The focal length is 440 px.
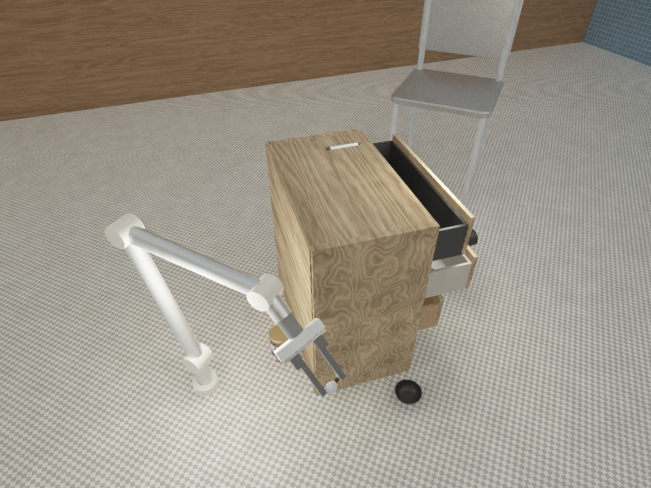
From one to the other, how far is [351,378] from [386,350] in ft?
0.465

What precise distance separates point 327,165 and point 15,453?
1172 mm

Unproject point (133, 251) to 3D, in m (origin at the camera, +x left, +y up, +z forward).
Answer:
(0.451, -0.018, 1.026)

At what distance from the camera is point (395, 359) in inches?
52.17

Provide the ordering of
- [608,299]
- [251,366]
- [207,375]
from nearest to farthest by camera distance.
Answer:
[207,375] < [251,366] < [608,299]

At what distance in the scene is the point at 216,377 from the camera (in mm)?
1338

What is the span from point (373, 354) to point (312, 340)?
343mm

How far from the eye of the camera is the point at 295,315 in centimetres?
141.3

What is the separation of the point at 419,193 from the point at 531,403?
71.2 centimetres

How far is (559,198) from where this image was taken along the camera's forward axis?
83.64 inches

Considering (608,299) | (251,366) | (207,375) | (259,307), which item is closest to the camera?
(259,307)

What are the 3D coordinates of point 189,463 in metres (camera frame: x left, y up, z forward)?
(0.368, -0.592, 1.178)

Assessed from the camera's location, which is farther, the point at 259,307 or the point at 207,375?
the point at 207,375

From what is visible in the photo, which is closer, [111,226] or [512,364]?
[111,226]

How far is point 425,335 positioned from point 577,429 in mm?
502

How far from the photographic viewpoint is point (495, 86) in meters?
2.003

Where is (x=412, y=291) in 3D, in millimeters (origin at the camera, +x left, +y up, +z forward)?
(-226, -124, 1139)

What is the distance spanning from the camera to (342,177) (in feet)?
3.854

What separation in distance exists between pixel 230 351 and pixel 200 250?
550 millimetres

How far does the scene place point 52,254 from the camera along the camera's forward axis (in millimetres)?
1822

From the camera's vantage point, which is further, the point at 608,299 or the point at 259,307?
the point at 608,299

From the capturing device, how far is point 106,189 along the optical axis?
7.200 feet

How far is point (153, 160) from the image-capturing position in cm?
241.6
